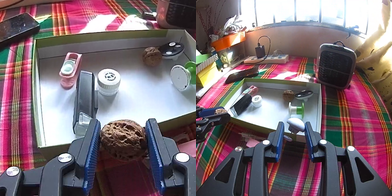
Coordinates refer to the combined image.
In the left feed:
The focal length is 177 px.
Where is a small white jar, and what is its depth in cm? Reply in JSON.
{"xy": [108, 81], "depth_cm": 19.9}
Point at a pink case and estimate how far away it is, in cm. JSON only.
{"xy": [70, 70], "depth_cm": 19.5}
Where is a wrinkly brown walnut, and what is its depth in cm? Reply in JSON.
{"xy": [124, 140], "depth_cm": 10.4}
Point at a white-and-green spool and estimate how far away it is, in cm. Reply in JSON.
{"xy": [185, 76], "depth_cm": 21.5}
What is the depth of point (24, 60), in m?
0.22
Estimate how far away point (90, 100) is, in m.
0.17
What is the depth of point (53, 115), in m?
0.18
